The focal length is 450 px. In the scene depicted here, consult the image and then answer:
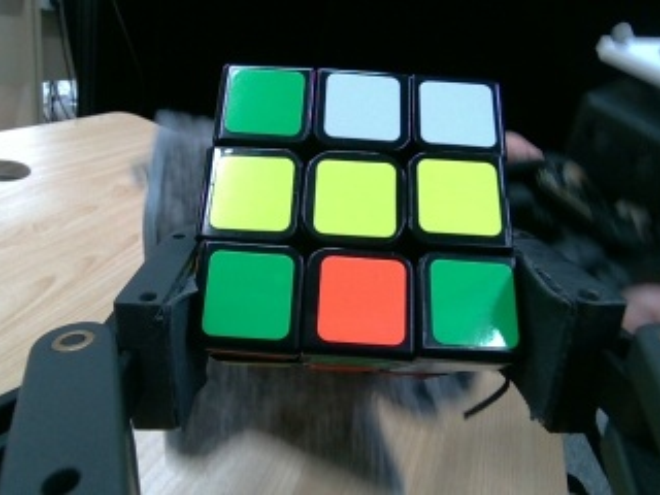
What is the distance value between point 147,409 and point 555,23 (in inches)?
38.44

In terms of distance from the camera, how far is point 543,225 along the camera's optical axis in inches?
7.27

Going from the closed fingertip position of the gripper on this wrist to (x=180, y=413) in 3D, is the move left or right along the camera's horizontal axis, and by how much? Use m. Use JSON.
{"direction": "left", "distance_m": 0.027}

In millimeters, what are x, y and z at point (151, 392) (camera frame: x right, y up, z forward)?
(-29, -24, 71)

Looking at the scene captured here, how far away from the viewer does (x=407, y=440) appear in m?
0.269

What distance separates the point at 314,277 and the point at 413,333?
17mm

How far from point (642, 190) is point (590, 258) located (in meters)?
0.029

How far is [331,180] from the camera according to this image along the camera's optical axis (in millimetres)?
75

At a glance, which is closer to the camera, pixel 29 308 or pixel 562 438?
pixel 29 308

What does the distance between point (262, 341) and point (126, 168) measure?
0.471m

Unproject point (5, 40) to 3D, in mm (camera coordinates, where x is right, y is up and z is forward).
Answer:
(-1151, 736, 1497)

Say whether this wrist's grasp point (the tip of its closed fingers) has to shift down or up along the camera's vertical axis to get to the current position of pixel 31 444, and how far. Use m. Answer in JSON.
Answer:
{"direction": "down", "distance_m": 0.020}

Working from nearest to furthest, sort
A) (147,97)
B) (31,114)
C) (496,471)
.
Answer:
(496,471) → (147,97) → (31,114)

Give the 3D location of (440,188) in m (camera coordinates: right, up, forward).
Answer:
(0.018, 0.010, 0.076)

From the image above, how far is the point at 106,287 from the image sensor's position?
30.7 cm

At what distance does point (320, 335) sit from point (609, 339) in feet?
0.136

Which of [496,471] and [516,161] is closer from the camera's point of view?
[516,161]

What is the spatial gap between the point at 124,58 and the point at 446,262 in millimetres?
1582

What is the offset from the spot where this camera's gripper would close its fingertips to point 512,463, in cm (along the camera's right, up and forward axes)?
(10.8, -12.9, 16.6)

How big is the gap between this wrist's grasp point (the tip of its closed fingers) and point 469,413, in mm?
234

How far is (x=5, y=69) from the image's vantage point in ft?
5.077

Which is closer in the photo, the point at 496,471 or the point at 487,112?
the point at 487,112

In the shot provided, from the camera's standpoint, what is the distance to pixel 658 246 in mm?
166

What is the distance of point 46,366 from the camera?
6.1 centimetres

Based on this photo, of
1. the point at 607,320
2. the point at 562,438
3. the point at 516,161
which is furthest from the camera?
the point at 562,438

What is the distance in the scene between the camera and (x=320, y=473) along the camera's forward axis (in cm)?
23.4

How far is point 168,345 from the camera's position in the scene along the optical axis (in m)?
0.068
